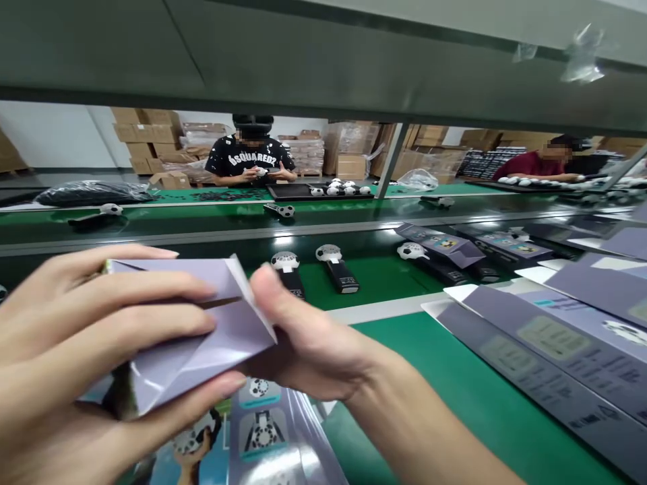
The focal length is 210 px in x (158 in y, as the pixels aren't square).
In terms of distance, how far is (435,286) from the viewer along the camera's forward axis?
50.5cm

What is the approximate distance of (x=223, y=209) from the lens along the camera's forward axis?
1.343 meters

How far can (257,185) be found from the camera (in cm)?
136.0

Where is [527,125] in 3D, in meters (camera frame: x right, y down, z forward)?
(1.748, -1.349, 2.032)

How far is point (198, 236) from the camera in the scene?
1.177 meters

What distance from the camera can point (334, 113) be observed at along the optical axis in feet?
2.914

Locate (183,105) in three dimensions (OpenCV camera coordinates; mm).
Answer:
(-620, -801, 833)

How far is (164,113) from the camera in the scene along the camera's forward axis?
4090mm

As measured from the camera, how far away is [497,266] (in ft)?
2.062

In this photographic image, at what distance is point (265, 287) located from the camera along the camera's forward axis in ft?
0.299

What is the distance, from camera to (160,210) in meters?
0.944
